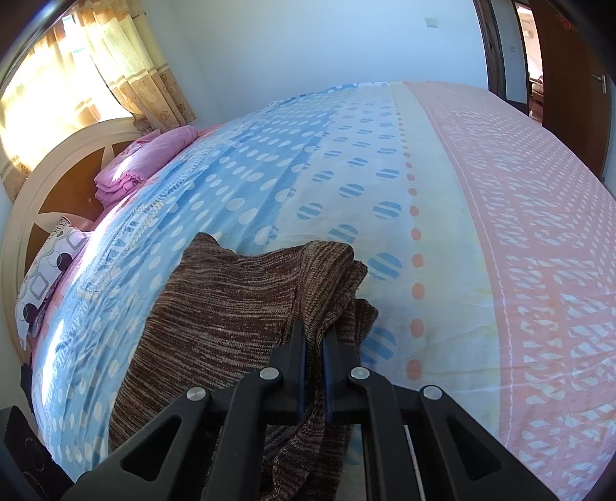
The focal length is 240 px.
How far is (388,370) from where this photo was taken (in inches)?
5.39

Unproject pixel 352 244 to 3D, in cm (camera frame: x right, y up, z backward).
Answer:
(4.0, 1.9, -21.7)

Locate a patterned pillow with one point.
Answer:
[46, 269]

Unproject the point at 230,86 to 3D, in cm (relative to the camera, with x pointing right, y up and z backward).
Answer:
(-74.5, 167.2, -164.3)

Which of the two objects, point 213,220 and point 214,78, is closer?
point 213,220

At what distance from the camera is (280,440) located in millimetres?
102

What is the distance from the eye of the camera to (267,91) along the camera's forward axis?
5.462 feet

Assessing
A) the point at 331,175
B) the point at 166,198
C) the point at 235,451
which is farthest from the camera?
the point at 166,198

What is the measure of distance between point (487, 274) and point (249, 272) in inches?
7.76

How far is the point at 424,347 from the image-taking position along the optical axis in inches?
5.46

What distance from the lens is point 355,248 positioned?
0.213m

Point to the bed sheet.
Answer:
[442, 215]

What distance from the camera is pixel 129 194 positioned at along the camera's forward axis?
0.802 meters

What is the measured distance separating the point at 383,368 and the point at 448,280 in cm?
8.6

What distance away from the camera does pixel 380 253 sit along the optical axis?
20.1cm

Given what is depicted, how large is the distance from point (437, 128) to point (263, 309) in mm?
431

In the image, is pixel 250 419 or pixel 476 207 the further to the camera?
pixel 476 207

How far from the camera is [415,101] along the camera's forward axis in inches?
19.34

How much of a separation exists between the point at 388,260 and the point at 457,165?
0.197 meters
